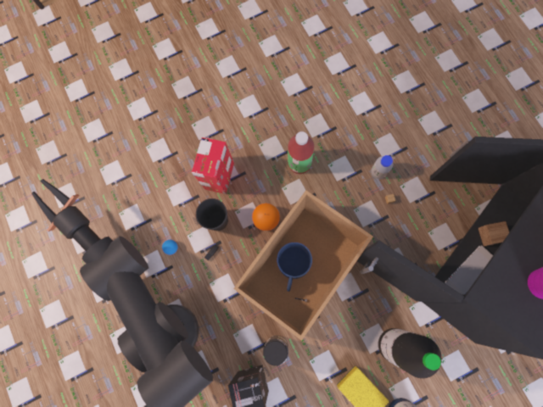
1. If you measured straight from the jar at (x=276, y=350) to the cube at (x=494, y=233) with a ruler, what would you get in inches?
About 25.6 inches apart.
2. If you measured straight from the mug at (x=293, y=261) to the bottle at (x=382, y=167) with a ruler, what would you get in inches?
About 14.0 inches apart.
3. If you measured straight from pixel (x=132, y=252) to pixel (x=123, y=114) with a ruler, what would you get in inches?
About 19.3 inches apart.
4. If you measured straight from pixel (x=145, y=279) to pixel (x=496, y=163) with a ruler, what would you get in inches?
About 38.4 inches apart.
5. If you measured straight from pixel (x=148, y=72) to pixel (x=246, y=256) with a ruler, what would you get in inches?
About 26.1 inches apart.
6. The cube at (x=494, y=233): less than 20 inches from camera?
no
7. Pick the farther one: pixel (x=46, y=65) or the jar at (x=276, y=350).
Looks like pixel (x=46, y=65).
